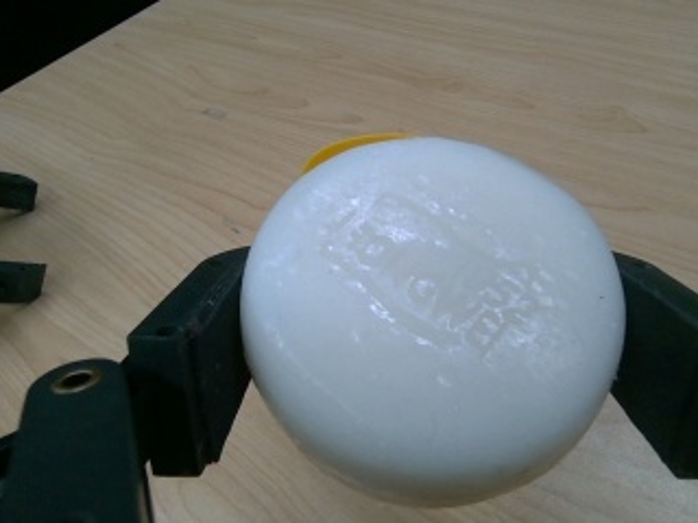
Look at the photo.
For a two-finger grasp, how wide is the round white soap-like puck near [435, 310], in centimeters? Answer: 6.2 centimeters
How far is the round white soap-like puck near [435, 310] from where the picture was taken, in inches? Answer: 2.8 inches
